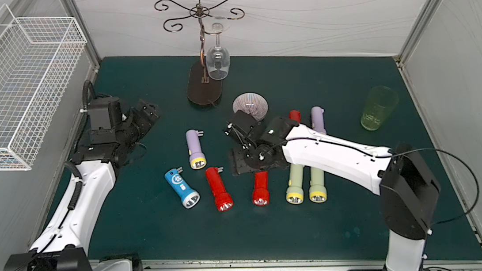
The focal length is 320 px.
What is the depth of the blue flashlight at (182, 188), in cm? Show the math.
Real size: about 12.2 cm
Edges: (170, 169), (193, 206)
Size in the image = sqrt((193 - 170)^2 + (206 - 169)^2) = 44 px
Depth = focal length * real size / size in the image = 320 * 12.2 / 44 = 88.7 cm
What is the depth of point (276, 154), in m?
0.607
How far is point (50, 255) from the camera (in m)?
0.419
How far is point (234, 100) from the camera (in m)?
1.049
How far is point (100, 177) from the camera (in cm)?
54.5
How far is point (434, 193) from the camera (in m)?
0.512
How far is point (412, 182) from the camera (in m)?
0.518
